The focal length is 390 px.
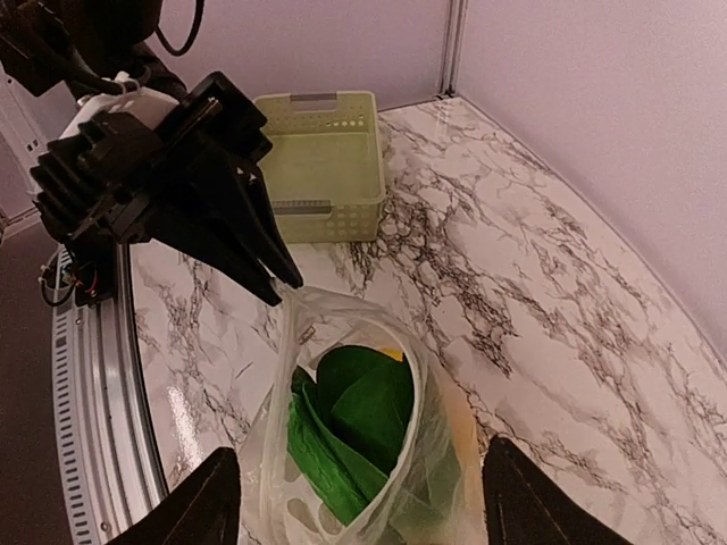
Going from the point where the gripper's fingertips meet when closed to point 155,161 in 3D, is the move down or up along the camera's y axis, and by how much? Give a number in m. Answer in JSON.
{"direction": "up", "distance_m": 0.102}

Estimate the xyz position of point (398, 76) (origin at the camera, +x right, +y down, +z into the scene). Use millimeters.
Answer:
(98, -426, 793)

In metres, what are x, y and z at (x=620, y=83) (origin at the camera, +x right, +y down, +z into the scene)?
(0.402, -0.280, 0.449)

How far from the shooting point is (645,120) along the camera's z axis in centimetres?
43.6

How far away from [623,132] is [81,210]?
2.160 feet

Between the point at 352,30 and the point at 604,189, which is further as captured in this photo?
the point at 352,30

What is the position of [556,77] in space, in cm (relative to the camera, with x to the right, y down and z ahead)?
(35.0, -33.2, 56.2)

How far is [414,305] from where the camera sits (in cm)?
46.2

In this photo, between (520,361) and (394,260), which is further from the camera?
(394,260)

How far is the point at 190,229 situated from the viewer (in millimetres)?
171

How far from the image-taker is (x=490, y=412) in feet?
1.242

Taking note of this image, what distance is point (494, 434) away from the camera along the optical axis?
36.3cm

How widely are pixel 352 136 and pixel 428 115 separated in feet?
0.576

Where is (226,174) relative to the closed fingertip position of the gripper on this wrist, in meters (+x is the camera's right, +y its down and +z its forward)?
(-0.058, -0.094, 0.072)

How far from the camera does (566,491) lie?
1.043ft

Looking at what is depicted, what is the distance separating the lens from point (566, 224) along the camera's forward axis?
54.7cm

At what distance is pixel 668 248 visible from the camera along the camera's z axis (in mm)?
466

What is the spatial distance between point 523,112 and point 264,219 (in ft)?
2.155

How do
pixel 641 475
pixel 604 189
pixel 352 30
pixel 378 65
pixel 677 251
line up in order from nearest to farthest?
pixel 641 475 < pixel 677 251 < pixel 604 189 < pixel 352 30 < pixel 378 65

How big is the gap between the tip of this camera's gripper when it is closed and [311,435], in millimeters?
123

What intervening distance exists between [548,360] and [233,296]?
15.29 inches

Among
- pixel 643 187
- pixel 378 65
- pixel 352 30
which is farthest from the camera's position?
pixel 378 65

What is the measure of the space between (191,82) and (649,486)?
89.6 cm

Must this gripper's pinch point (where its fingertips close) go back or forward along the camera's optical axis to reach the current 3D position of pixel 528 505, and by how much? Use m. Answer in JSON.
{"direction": "back", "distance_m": 0.024}

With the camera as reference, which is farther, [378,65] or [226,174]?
[378,65]

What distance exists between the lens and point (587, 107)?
0.526 m

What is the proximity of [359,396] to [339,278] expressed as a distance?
11.33 inches
